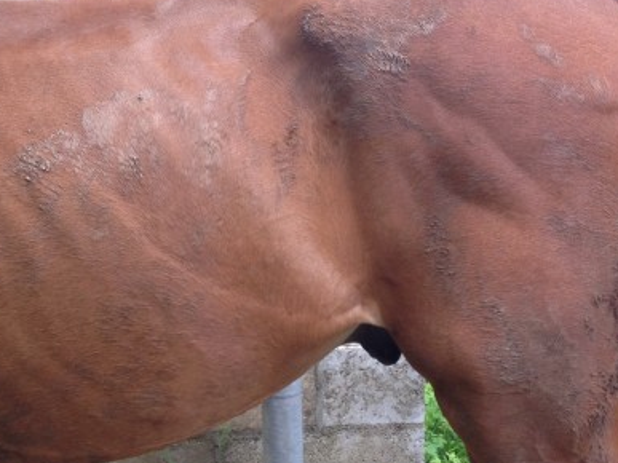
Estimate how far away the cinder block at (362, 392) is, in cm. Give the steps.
Opposite edges: (313, 387), (424, 387)
Actual span ≈ 30.7 cm
Span in the image = 424 - 313 = 111 px
Focal length ≈ 1130 px
Distance from the camera = focal length × actual span / span in the image = 1130 × 30.7 / 111 = 312.5 cm
